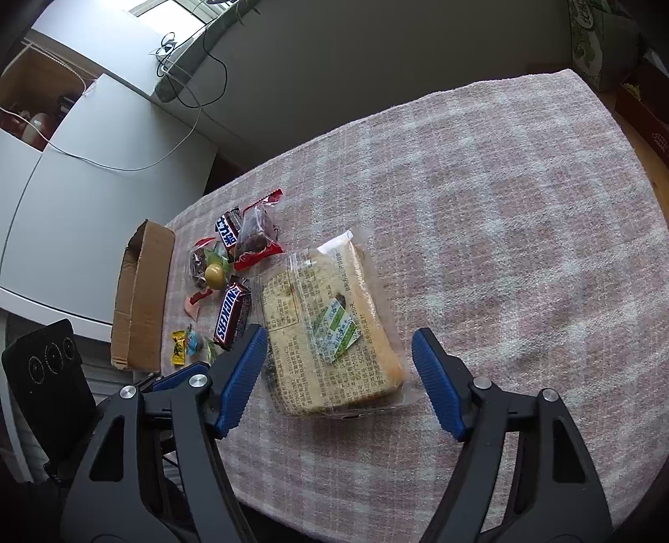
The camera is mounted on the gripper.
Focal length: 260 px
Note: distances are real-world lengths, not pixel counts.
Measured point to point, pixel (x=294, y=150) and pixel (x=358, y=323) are 0.226 m apart.
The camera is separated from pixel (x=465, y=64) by 0.418 m.
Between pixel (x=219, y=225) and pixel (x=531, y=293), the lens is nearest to pixel (x=531, y=293).
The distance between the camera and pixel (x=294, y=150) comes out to 0.281 m.
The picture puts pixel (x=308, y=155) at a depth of 0.258 m.
